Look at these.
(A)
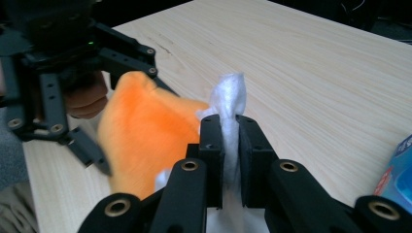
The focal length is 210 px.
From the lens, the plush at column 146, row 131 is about 11.7 cm away.
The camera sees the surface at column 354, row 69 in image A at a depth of 33.9 cm.
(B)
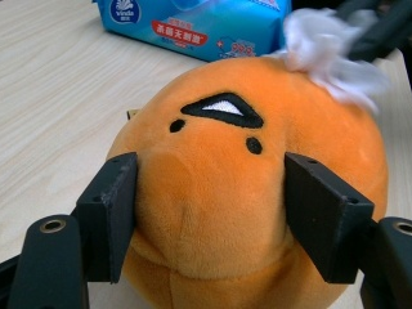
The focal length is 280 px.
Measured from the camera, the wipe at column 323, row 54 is 11.2 cm away.
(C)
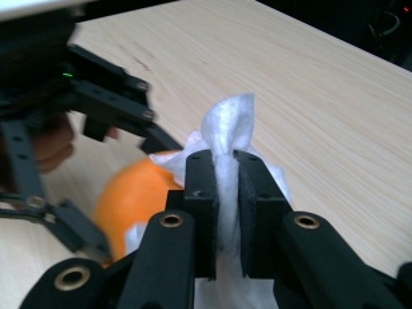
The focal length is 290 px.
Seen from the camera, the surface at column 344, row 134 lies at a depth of 34.4 cm.
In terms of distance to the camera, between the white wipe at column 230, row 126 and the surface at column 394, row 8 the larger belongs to the surface at column 394, row 8.
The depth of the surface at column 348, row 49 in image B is 12.8 cm.
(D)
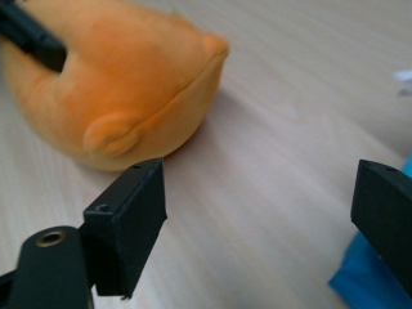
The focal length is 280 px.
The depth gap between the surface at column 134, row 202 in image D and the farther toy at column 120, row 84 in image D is 8.2 cm.
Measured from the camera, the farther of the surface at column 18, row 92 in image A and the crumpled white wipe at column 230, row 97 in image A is the surface at column 18, row 92 in image A.
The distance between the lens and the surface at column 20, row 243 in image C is 22.2 cm.
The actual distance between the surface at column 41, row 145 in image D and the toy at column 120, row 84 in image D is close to 11.9 cm.
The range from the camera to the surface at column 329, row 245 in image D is 15.8 cm.
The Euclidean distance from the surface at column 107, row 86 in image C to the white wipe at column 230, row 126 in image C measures 11.6 cm.
